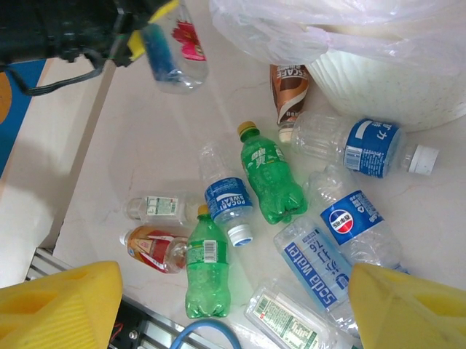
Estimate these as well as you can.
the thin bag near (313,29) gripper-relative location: right: 4.9 cm, then up: 7.4 cm, then forward: 13.4 cm
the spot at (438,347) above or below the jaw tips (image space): below
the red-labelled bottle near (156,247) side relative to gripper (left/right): left
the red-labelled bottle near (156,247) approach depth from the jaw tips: 26.9 cm
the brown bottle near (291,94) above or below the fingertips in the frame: above
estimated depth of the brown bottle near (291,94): 40.7 cm
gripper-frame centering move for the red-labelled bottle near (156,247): left: 11.8 cm, then down: 22.3 cm
